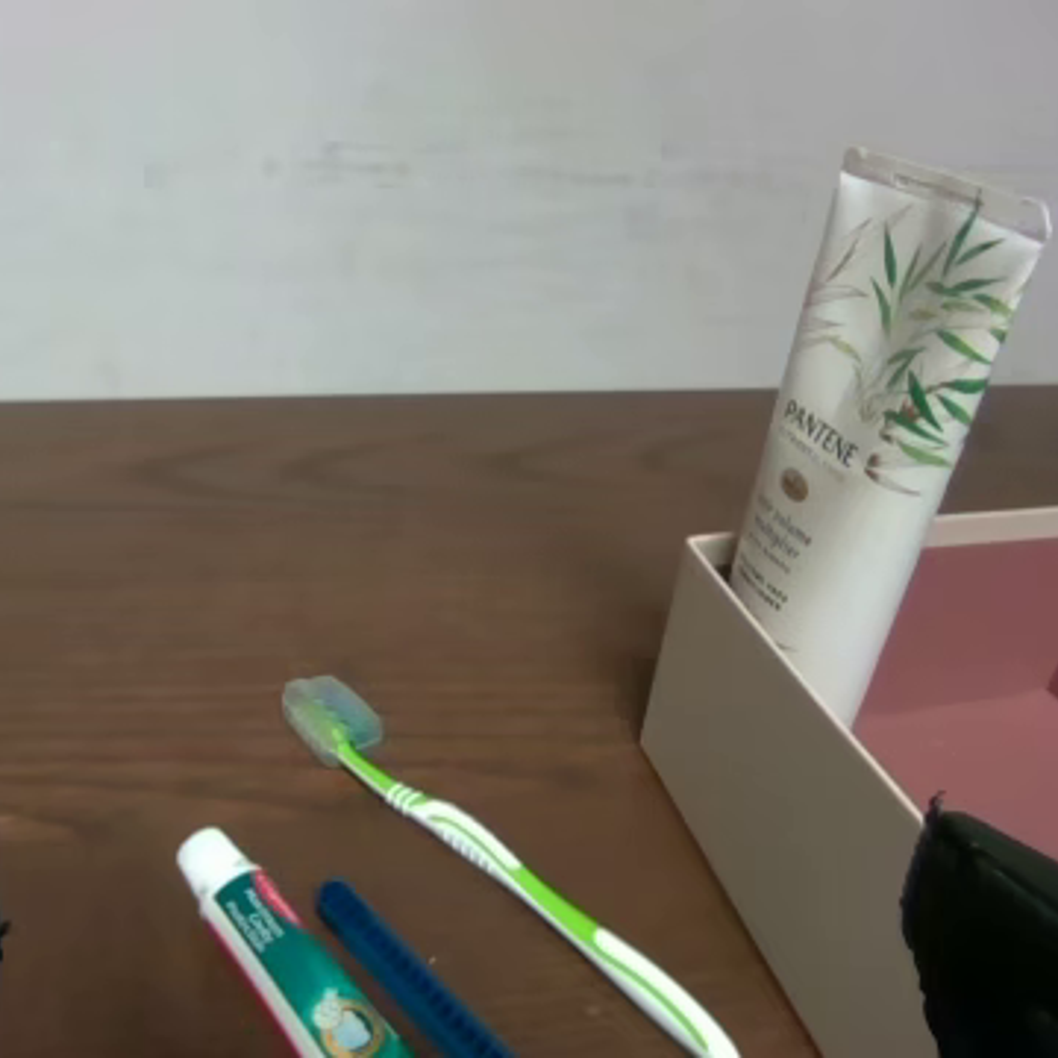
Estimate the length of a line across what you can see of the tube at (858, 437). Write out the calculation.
Physical size ≈ 5.1 cm
Edges: (775, 413), (952, 466)
Apparent size = √((952 − 775)² + (466 − 413)²) = 185 px
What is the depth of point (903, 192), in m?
0.237
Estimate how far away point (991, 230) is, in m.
0.214
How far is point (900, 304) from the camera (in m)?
0.237
